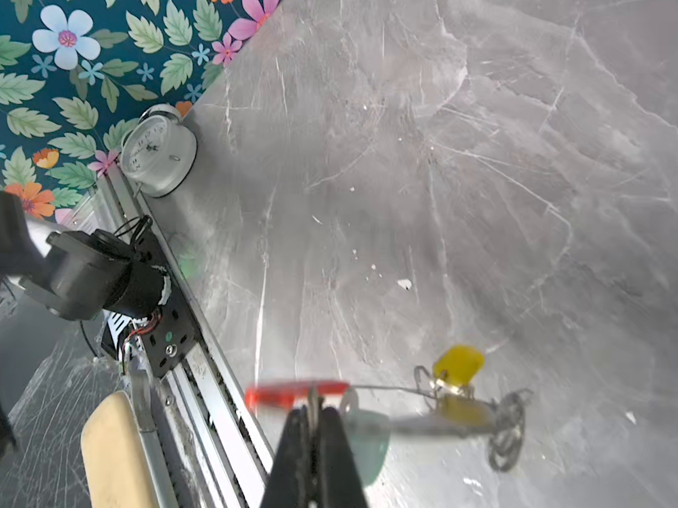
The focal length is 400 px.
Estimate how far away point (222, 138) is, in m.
0.612
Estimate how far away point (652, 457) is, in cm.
25.3
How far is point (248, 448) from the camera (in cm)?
38.4
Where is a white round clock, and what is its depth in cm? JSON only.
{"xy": [160, 147], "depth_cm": 59.3}
